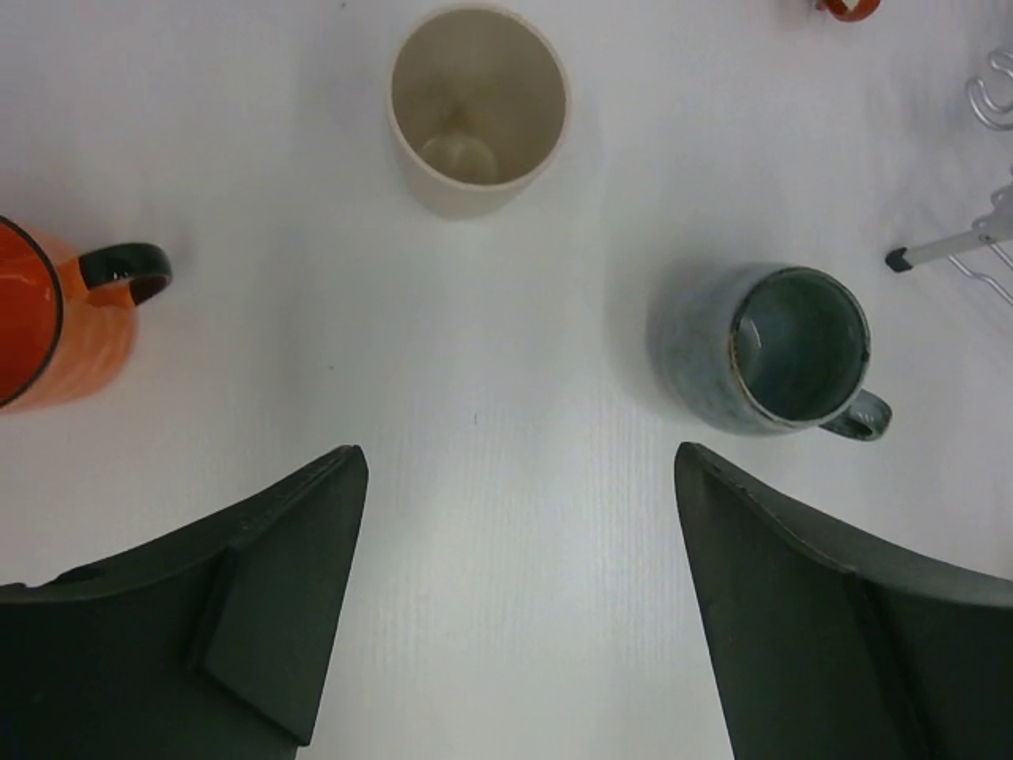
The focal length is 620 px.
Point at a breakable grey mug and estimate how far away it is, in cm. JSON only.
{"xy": [762, 349], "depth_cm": 37.5}
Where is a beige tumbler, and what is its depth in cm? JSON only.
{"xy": [480, 91], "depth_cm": 31.3}
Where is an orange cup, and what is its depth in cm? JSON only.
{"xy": [68, 317], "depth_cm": 24.7}
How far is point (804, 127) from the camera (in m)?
0.40
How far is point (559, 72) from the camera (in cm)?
25.9
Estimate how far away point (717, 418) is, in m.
0.33
